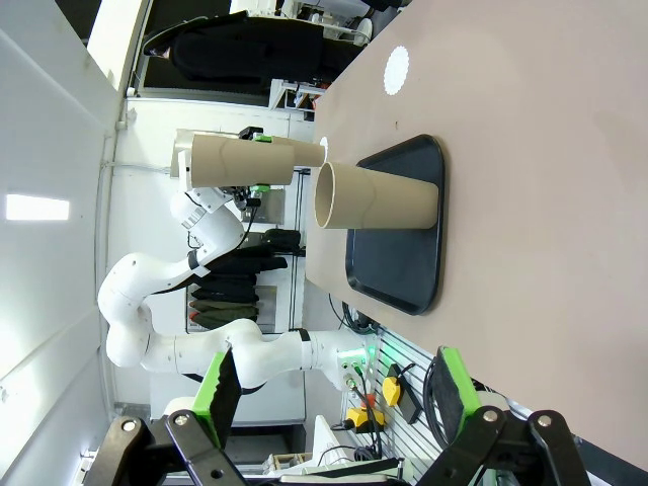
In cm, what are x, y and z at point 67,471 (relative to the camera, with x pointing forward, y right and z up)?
(240.0, -245.5, -205.9)

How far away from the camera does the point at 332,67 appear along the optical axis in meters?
2.354

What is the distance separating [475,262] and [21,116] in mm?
2842

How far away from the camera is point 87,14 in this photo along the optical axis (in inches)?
122.33

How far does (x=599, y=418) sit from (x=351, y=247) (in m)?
0.607

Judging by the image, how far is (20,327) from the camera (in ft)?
6.579

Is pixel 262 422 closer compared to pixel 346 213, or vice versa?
pixel 346 213

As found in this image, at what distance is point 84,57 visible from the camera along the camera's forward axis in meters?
2.520

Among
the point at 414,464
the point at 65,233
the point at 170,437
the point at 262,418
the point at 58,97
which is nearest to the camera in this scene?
the point at 170,437

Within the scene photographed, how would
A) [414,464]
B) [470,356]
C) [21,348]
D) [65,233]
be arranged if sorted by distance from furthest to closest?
[65,233]
[21,348]
[414,464]
[470,356]

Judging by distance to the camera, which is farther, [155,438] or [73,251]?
[73,251]

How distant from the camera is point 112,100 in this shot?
11.390ft

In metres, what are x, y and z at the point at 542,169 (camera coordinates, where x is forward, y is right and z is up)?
(0.310, 0.211, 0.082)

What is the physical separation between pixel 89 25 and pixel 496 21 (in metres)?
4.828

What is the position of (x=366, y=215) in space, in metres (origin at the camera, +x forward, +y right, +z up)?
(0.449, 0.049, 0.048)

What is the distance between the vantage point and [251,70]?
2220 millimetres

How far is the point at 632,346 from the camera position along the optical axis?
0.206 m

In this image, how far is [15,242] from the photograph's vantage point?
6.396ft

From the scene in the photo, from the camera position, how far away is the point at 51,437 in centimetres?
225.3

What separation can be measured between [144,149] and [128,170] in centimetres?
31.9

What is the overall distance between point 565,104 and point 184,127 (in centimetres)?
440.3

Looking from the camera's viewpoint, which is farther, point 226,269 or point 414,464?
point 226,269

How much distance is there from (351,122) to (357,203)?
18.13 inches
